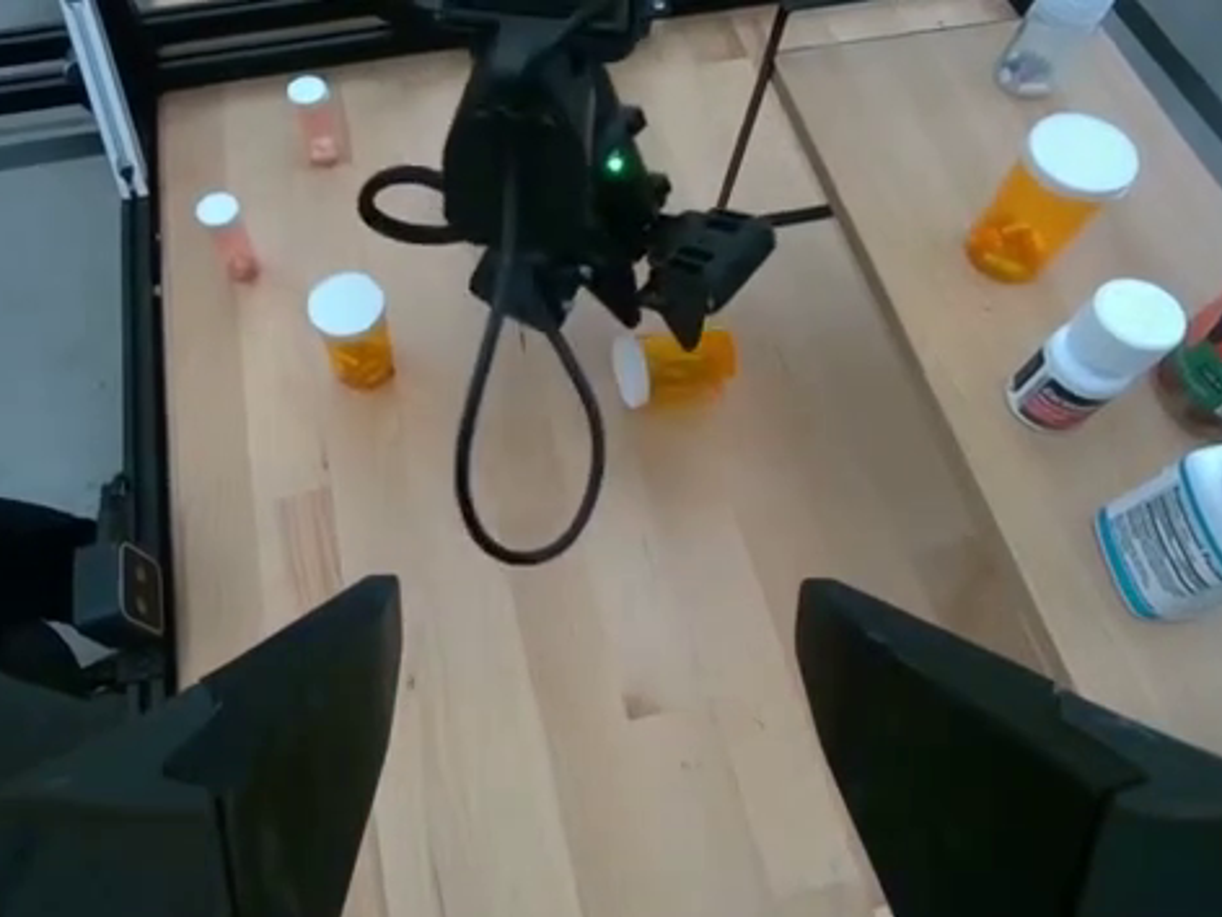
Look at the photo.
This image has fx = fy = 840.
**Question:** Teleop here, how wide is the white cap seen at column 1080, row 151 so I can set the jaws?
A. 2.7 in
B. 1.8 in
C. 4.0 in
D. 6.0 in
**Answer:** B.

**Question:** How wide must the gripper open to fit around the white-capped bottle seen at column 1091, row 361?
A. 2.3 in
B. 1.3 in
**Answer:** B.

